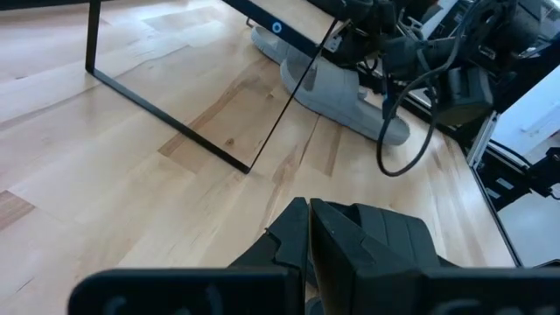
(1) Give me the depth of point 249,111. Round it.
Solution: about 40 cm
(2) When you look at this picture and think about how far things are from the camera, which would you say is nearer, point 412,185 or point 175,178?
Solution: point 175,178
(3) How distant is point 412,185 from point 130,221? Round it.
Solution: about 43 cm
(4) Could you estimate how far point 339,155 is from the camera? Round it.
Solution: about 43 cm
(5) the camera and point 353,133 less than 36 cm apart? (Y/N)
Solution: N
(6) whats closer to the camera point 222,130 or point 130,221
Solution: point 130,221
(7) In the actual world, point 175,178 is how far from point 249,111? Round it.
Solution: about 16 cm
